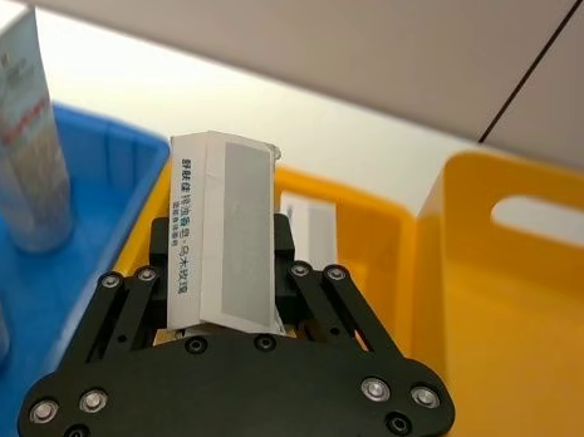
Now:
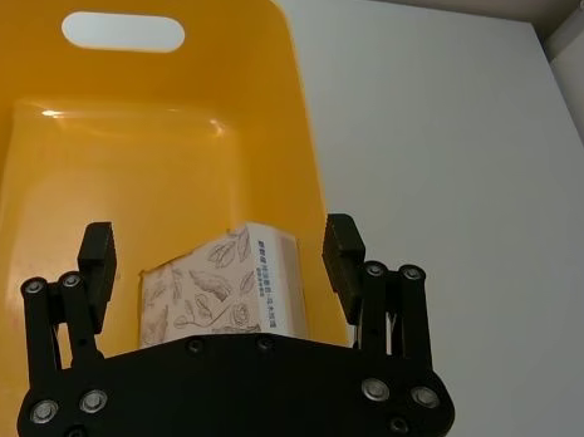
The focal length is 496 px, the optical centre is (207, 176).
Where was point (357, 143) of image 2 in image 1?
out of view
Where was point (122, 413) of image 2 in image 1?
on the gripper
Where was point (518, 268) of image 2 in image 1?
out of view
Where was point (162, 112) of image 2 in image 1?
[540, 297]
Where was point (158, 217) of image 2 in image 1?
[553, 413]
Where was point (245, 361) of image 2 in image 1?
on the gripper
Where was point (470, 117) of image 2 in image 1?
out of view
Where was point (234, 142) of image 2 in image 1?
out of view
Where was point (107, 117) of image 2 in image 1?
[486, 289]
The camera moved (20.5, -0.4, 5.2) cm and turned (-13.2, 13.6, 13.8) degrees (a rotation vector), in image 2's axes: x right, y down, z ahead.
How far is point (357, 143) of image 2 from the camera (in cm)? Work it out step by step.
In image 1: out of view, so can't triangulate
Estimated depth ≈ 42.4 cm
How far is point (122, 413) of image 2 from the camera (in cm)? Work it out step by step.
In image 1: it moves with the camera, so can't triangulate
Estimated depth ≈ 10.4 cm
